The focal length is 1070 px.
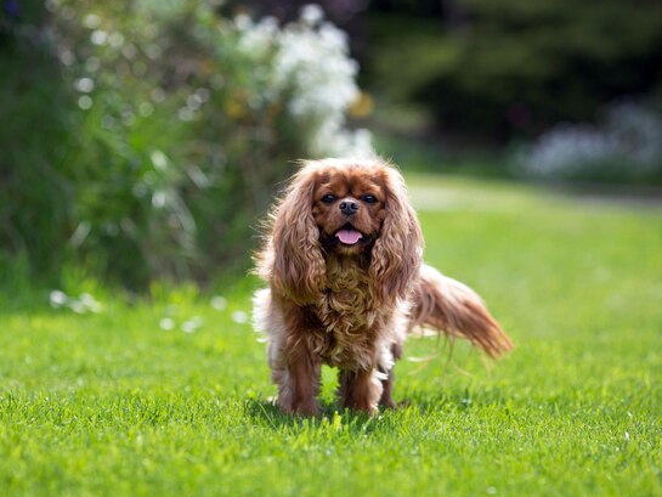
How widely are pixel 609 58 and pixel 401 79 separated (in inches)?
202

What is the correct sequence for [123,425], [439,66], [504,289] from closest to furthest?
1. [123,425]
2. [504,289]
3. [439,66]

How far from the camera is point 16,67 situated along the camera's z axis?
27.2 ft

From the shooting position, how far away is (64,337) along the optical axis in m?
6.84

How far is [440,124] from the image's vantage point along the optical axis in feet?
91.2

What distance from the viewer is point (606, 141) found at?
23352 mm

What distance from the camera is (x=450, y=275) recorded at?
10559 millimetres

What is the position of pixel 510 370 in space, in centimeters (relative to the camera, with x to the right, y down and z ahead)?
(108, 73, 643)

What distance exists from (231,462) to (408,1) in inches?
1266

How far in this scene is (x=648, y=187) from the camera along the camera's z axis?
20989 mm

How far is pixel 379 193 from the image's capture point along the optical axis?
4.83 m

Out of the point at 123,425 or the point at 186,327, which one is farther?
the point at 186,327

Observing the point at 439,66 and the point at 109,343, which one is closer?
the point at 109,343

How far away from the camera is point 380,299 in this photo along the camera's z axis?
4.83m

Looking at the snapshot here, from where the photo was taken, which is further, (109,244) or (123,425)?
(109,244)

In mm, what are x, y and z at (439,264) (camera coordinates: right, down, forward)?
(1129, 165, 11138)

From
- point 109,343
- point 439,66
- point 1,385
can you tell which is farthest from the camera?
point 439,66

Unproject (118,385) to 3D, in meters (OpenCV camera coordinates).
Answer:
(-1.10, 0.71, 5.53)

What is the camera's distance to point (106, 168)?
8299mm

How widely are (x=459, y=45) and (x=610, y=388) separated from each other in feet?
71.6

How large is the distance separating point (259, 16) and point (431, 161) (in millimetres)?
10022

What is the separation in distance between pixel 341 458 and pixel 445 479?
43 cm

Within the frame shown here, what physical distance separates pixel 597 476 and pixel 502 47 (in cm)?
2335
